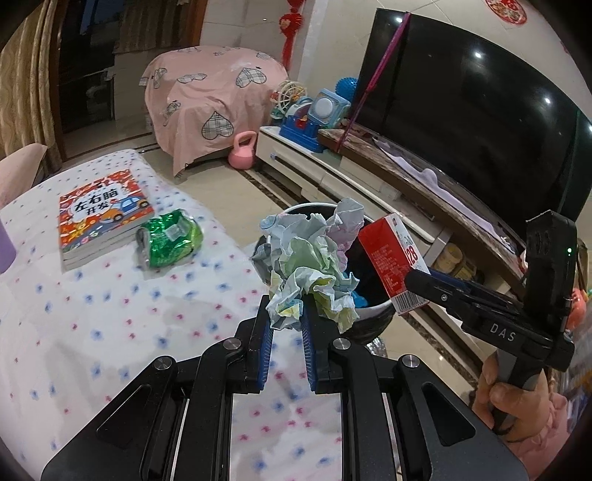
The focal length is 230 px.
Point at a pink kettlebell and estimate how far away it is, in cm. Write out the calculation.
Pixel: (242, 152)
Edges: (232, 148), (255, 151)
Size in pixels = sqrt((255 - 232)**2 + (151 - 148)**2) = 23 px
Physical size ~ 14.9 cm
Distance from the camera = focal length * physical size / size in pixels = 230 * 14.9 / 23 = 149.0 cm
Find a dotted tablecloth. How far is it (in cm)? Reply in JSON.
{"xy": [111, 318], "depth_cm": 19.0}
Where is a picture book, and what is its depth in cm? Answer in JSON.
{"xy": [102, 213], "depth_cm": 26.1}
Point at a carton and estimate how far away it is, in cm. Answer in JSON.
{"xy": [392, 259], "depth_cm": 16.8}
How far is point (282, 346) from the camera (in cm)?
21.7
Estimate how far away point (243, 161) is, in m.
1.412
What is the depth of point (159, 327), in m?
0.202
